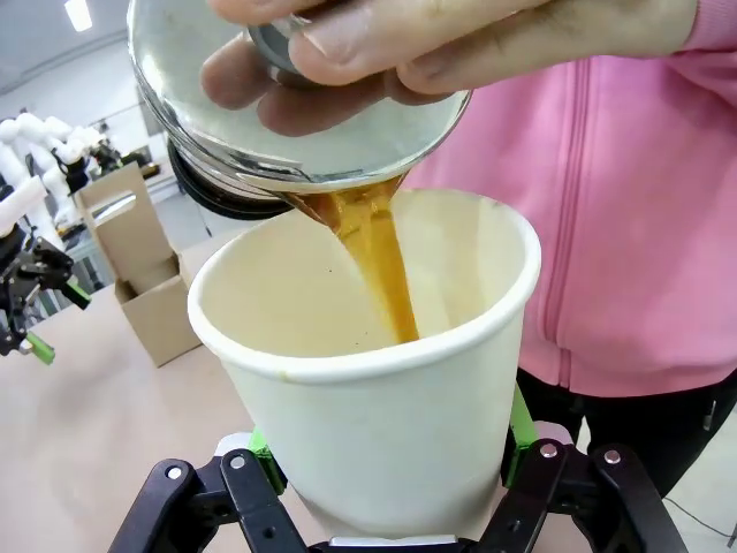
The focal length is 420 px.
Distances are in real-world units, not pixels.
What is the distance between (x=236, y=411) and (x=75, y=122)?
5.996 m

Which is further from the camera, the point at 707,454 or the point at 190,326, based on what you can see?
the point at 707,454

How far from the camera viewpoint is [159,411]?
1.265ft

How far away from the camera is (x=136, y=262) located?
47.9cm

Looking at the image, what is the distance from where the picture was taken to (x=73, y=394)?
0.436 metres

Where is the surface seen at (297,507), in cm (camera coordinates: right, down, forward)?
(-5.1, 15.9, 27.0)

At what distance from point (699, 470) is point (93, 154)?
2800 mm

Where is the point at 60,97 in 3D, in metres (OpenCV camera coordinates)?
(-4.132, -2.533, 4.102)

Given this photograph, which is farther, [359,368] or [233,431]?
[233,431]

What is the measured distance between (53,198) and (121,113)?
3283mm

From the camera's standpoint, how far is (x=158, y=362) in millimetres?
455

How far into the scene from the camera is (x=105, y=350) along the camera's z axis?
20.19 inches

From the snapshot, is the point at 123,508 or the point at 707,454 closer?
the point at 123,508

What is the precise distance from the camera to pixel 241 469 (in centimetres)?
9.4

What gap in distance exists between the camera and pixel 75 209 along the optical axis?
228.1cm

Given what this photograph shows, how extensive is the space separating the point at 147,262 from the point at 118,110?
5.740m

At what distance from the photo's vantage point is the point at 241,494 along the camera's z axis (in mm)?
86
